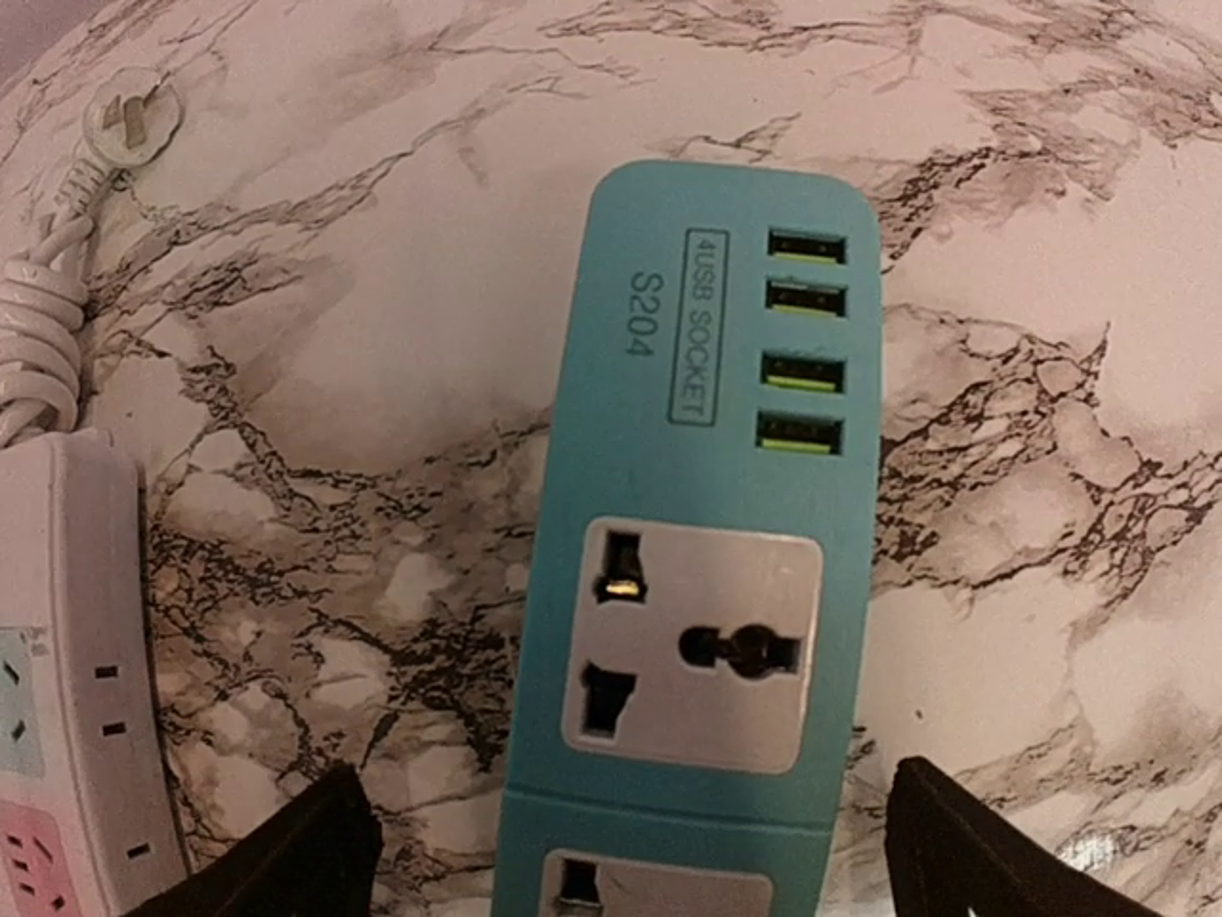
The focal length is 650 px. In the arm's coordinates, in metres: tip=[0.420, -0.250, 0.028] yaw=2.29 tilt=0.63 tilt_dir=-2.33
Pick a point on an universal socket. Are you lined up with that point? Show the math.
Universal socket: pixel (690, 673)
Where the gripper would land if lowered straight down: (629, 806)
Gap right in the picture ≈ 0.010 m
Gap up in the picture ≈ 0.023 m
Picture right, in the arm's axes = (cos(yaw), sin(yaw)) = (cos(2.29), sin(2.29)) = (-0.659, 0.752)
Picture up, in the arm's axes = (-sin(yaw), cos(yaw)) = (-0.752, -0.659)
Move = gap right × picture right + gap up × picture up = 0.010 × (-0.659, 0.752) + 0.023 × (-0.752, -0.659) = (-0.024, -0.008) m
Target = tip + move = (0.420, -0.250) + (-0.024, -0.008) = (0.396, -0.258) m
Distance to move = √((-0.024)² + (-0.008)²) = 0.025 m
Lined up (within 0.02 m)? 0.025 ≥ 0.02, so no
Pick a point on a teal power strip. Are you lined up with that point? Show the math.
Teal power strip: pixel (707, 543)
Where the gripper would land if lowered straight down: (629, 806)
Gap right in the picture ≈ 0.013 m
Gap up in the picture ≈ 0.041 m
Picture right, in the arm's axes = (cos(yaw), sin(yaw)) = (cos(2.29), sin(2.29)) = (-0.659, 0.752)
Picture up, in the arm's axes = (-sin(yaw), cos(yaw)) = (-0.752, -0.659)
Move = gap right × picture right + gap up × picture up = 0.013 × (-0.659, 0.752) + 0.041 × (-0.752, -0.659) = (-0.039, -0.017) m
Target = tip + move = (0.420, -0.250) + (-0.039, -0.017) = (0.381, -0.267) m
Distance to move = √((-0.039)² + (-0.017)²) = 0.043 m
Lined up (within 0.02 m)? 0.043 ≥ 0.02, so no
